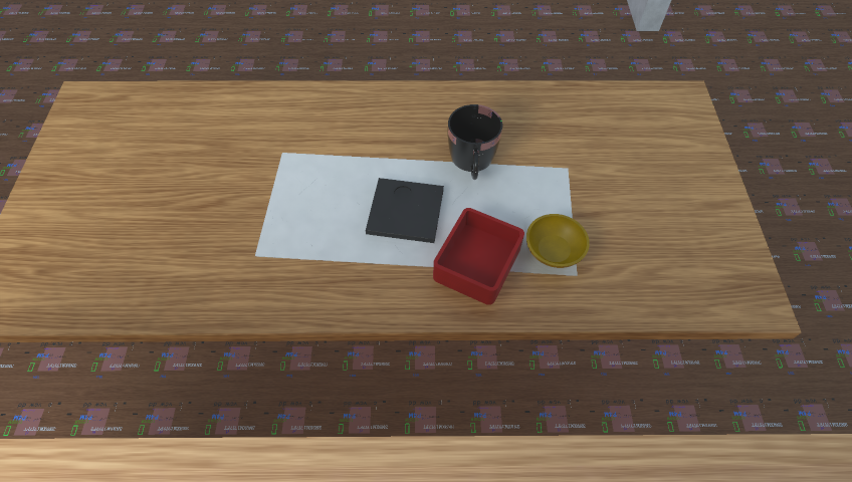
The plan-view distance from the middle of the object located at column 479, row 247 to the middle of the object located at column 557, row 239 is 13.6 cm.
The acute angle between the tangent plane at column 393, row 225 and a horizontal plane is 0°.
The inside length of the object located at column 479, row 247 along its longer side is 12.0 cm.
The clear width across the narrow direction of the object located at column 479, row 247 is 9.9 cm.
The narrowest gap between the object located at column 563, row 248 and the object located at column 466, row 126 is 12.9 cm.
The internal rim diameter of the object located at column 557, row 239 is 9.7 cm.
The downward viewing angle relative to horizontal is 57°.
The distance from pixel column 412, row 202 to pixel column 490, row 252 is 16.9 cm.
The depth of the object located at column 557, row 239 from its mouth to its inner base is 2.9 cm.
